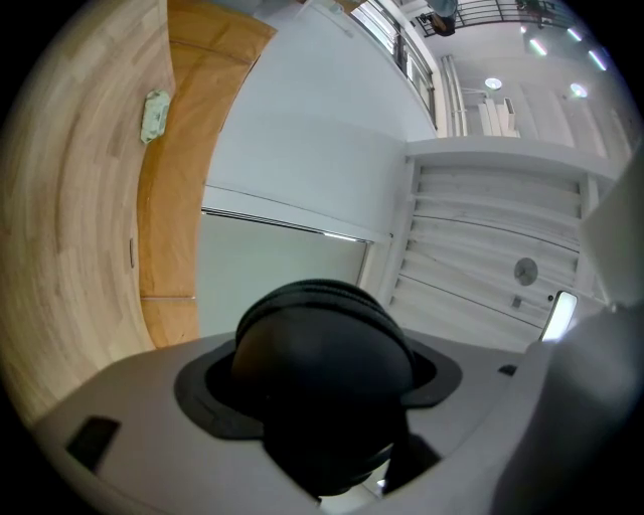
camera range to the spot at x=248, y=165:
0.6 metres
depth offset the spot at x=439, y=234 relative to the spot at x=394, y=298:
-0.4 metres
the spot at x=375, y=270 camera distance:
1.7 metres
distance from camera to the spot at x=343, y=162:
1.0 metres
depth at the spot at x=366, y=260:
1.7 metres
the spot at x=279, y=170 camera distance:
0.7 metres
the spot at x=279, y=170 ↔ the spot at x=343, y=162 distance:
0.5 metres
